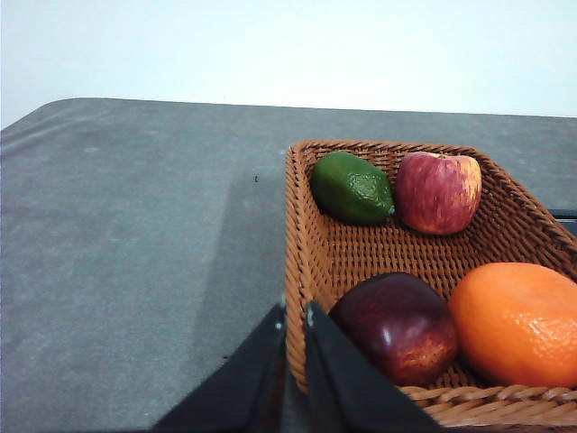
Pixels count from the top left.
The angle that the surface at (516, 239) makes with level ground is 67°.
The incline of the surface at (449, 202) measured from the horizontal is 76°.
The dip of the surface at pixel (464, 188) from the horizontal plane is 61°.
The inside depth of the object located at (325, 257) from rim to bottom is 5.6cm.
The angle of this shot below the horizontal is 32°.
